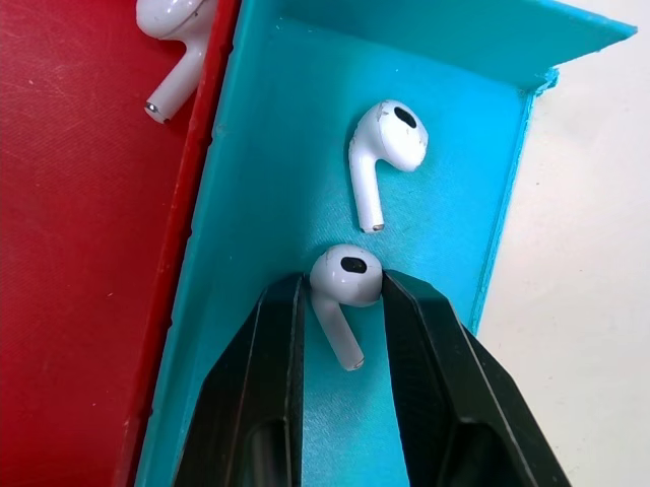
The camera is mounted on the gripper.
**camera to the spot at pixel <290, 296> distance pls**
~7.8 cm

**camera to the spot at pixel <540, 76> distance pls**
~10.1 cm

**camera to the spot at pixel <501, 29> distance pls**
~8.5 cm

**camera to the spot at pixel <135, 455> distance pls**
~7.6 cm

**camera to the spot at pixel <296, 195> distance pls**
~10.5 cm

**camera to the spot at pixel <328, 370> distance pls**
~10.8 cm

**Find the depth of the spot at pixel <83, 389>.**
~10.7 cm

